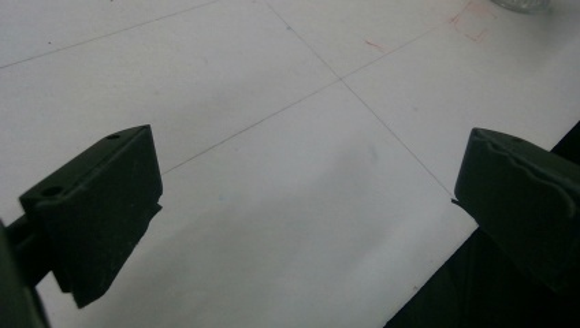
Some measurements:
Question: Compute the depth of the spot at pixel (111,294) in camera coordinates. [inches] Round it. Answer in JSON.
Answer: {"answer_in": 4}

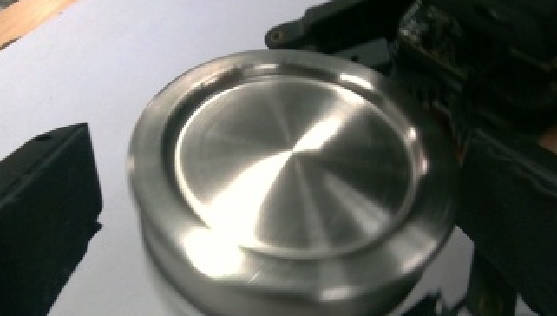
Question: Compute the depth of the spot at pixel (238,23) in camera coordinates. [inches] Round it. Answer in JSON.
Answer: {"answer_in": 16}

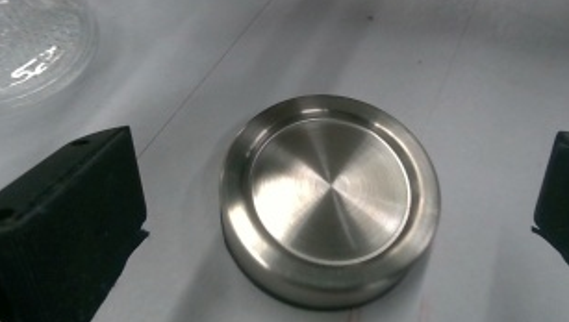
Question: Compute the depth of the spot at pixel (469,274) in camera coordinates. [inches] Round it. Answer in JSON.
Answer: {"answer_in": 5}

